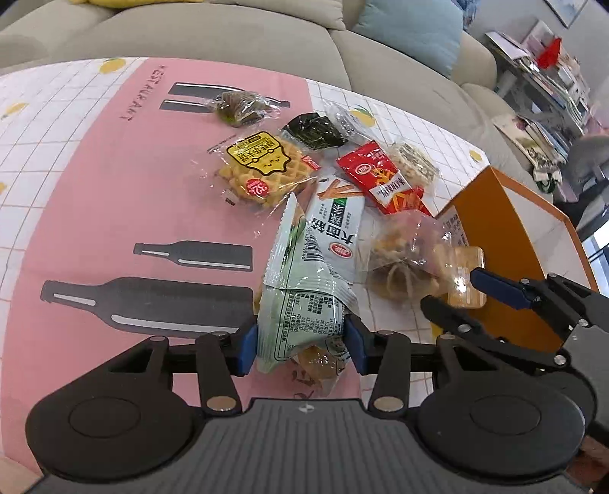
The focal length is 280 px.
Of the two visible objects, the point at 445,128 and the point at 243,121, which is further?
the point at 445,128

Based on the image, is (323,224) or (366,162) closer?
(323,224)

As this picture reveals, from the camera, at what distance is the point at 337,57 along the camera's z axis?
594 millimetres

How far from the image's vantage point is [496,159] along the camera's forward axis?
69.9 centimetres

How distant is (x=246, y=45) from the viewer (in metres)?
0.461

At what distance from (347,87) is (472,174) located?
320 mm

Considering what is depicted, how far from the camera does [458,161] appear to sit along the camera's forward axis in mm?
495

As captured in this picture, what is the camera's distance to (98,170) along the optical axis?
0.221m

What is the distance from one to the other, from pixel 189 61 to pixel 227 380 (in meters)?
0.509

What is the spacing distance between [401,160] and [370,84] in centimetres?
33.8

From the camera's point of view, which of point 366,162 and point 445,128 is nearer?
point 366,162

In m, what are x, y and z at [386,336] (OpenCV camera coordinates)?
(0.030, 0.032, 0.101)

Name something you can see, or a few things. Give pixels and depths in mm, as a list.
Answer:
- waffle pack (263, 171): 253 mm
- seed bar (415, 161): 368 mm
- dark seaweed pack (312, 131): 319 mm
- red pack (385, 178): 307 mm
- pale green snack packet (301, 296): 129 mm
- white stick pack (339, 231): 270 mm

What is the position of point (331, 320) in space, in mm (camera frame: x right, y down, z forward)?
(11, 31, 128)

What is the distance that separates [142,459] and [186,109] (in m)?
0.369

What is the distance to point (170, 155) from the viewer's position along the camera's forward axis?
0.260 m

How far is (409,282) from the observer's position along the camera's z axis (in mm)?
232

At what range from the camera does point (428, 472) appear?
0.123 ft
